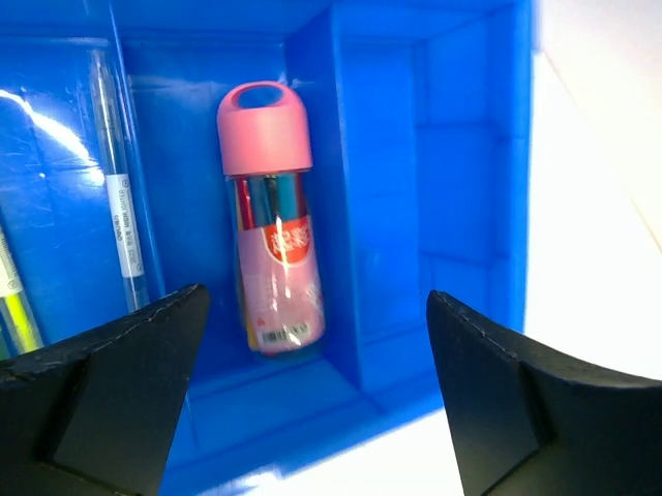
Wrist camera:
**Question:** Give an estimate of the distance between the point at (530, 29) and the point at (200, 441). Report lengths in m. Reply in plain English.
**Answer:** Close to 0.238 meters.

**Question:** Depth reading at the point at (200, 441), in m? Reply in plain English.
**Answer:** 0.181 meters.

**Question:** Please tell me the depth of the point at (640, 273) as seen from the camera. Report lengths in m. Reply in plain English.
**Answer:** About 0.412 meters.

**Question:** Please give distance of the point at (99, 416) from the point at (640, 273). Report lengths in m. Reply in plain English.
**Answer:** approx 0.492 meters

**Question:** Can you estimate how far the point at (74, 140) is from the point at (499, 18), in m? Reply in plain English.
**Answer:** approx 0.201 meters

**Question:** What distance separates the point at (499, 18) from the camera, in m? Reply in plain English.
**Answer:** Maybe 0.185 meters.

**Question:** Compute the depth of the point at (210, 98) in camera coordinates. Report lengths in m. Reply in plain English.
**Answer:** Around 0.202 meters.

